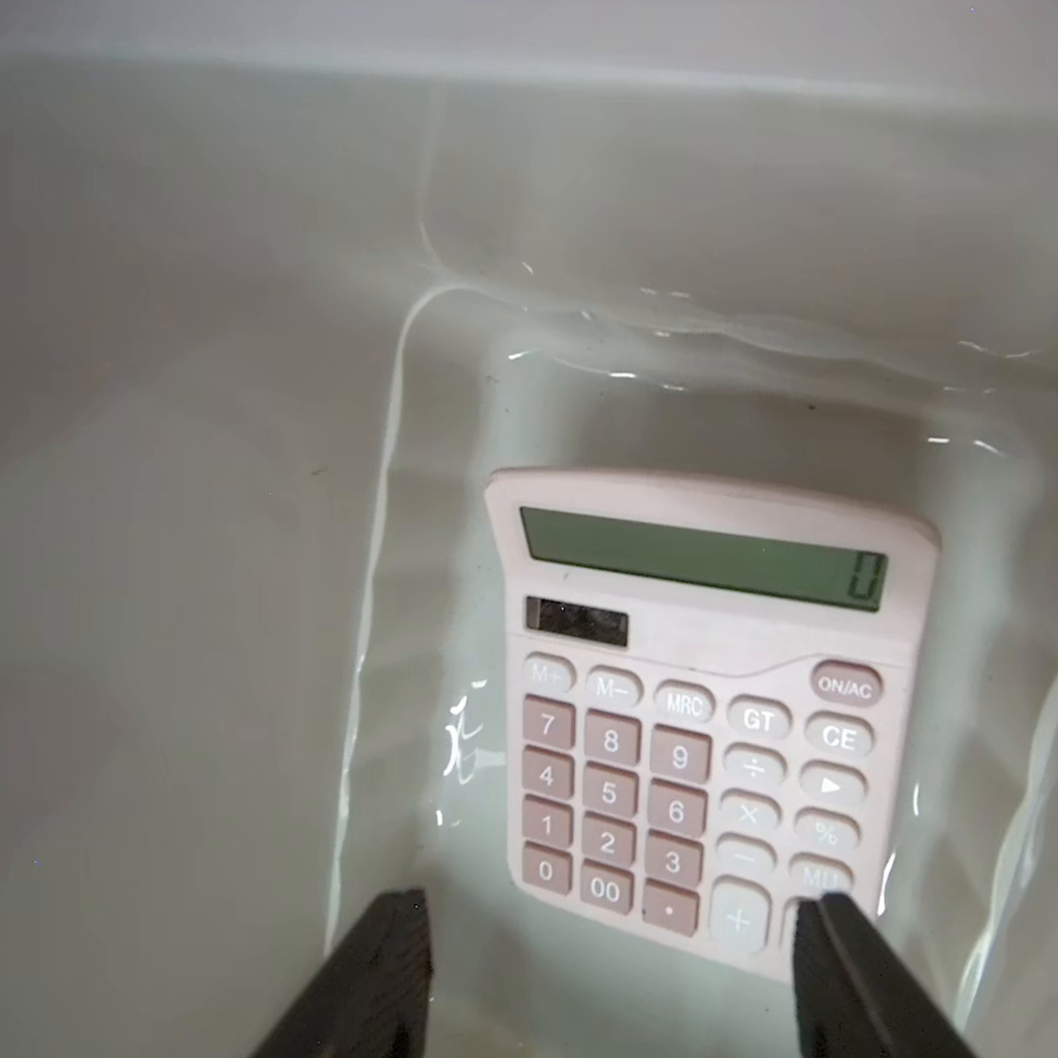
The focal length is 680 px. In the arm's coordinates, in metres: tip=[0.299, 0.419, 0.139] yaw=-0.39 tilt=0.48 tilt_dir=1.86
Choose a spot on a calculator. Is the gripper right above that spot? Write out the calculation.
Calculator: at (714, 613)
Spot straight below the gripper: (739, 711)
Offset right in the picture ≈ -0.006 m
Offset up in the picture ≈ 0.026 m
Picture right, in the arm's axes = (cos(yaw), sin(yaw)) = (cos(-0.39), sin(-0.39)) = (0.925, -0.380)
Picture up, in the arm's axes = (-sin(yaw), cos(yaw)) = (0.380, 0.925)
Move = offset right · picture right + offset up · picture up = -0.006 · (0.925, -0.380) + 0.026 · (0.380, 0.925) = (0.004, 0.026) m
Goal = tip + move = (0.299, 0.419) + (0.004, 0.026) = (0.303, 0.445) m
Length of the move = √(0.004² + 0.026²) = 0.026 m
Lined up (within 0.02 m)? 0.026 ≥ 0.02, so no
